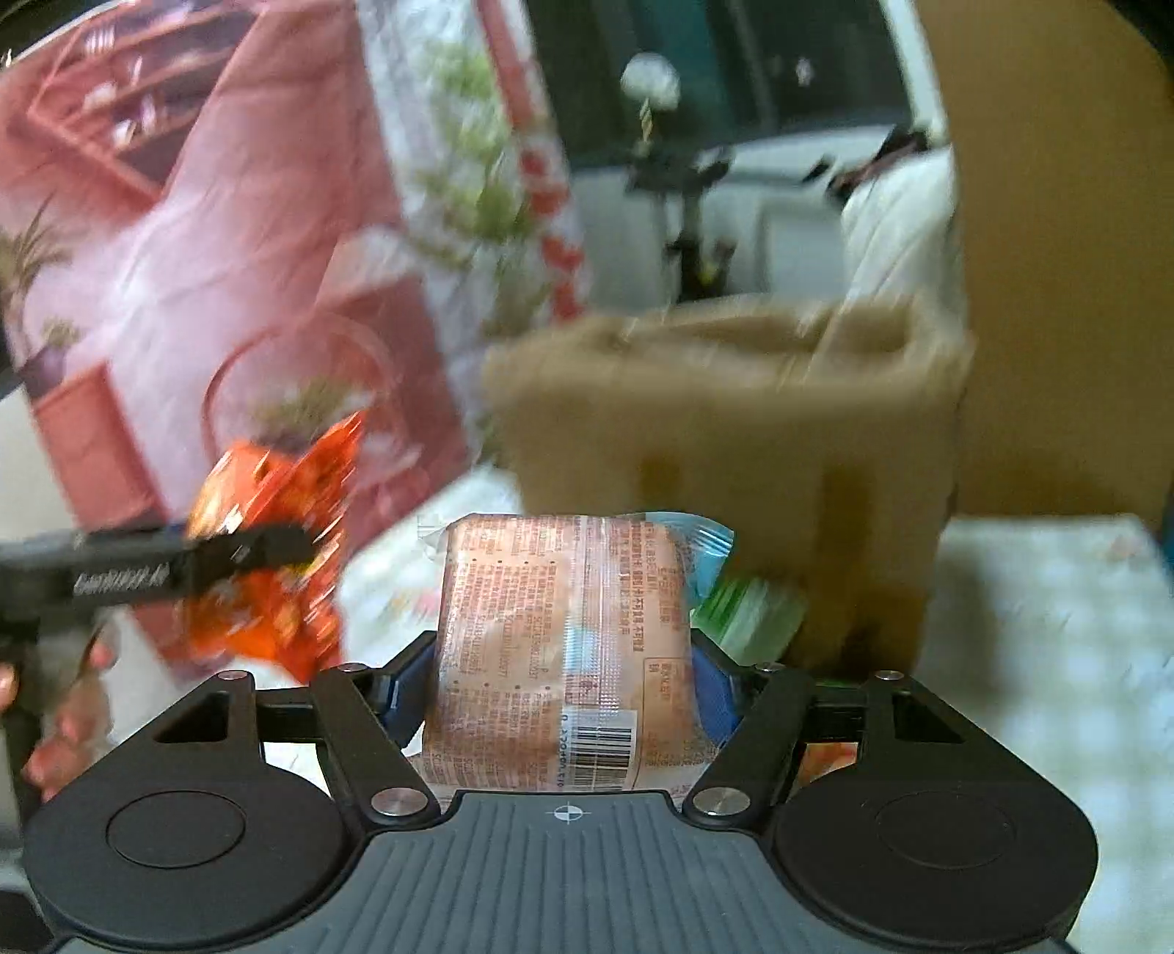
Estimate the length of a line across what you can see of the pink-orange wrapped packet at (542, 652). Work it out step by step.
True size: about 6.0 cm
Edges: (439, 651), (691, 655)
Size in pixels = sqrt((691 - 439)^2 + (655 - 651)^2) = 252 px
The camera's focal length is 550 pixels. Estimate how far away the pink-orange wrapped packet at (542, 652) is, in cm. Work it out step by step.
Depth = focal length * true size / size in pixels = 550 * 6.0 / 252 = 13.1 cm
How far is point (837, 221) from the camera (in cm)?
112.0
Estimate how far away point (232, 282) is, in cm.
81.9
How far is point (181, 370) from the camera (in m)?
0.81
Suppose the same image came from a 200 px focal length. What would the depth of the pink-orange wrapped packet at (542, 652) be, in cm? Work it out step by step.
Depth = focal length * true size / size in pixels = 200 * 6.0 / 252 = 4.8 cm
